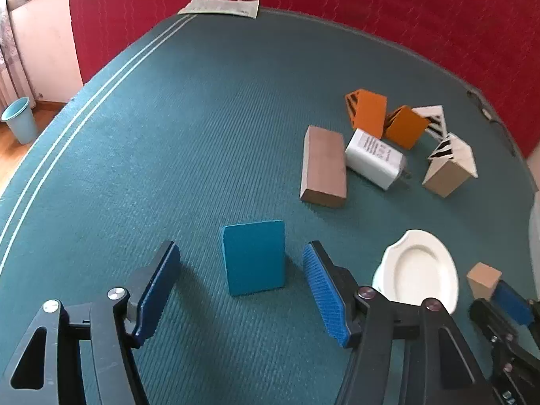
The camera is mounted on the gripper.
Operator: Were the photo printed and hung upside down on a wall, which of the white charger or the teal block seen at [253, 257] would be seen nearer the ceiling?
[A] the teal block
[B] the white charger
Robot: A
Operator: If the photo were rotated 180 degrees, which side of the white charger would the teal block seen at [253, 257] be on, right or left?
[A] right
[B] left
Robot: A
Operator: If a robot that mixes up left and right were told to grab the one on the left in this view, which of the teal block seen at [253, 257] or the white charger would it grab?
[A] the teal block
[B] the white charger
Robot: B
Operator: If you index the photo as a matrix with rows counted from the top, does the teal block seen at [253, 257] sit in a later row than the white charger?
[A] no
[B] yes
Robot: B
